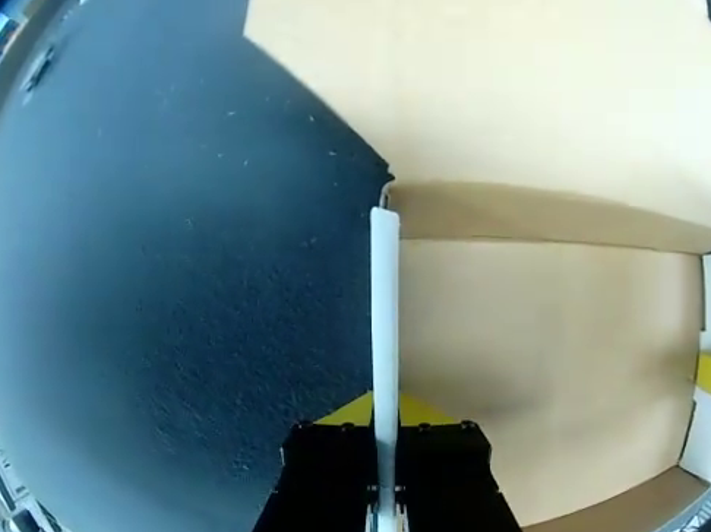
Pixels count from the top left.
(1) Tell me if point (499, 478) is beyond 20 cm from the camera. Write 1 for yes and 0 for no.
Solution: 0
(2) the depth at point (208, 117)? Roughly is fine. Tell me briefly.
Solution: That's 12 cm.
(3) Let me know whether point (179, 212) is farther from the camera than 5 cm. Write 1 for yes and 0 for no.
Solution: 1
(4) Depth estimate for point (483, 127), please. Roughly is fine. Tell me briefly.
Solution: That's 11 cm.
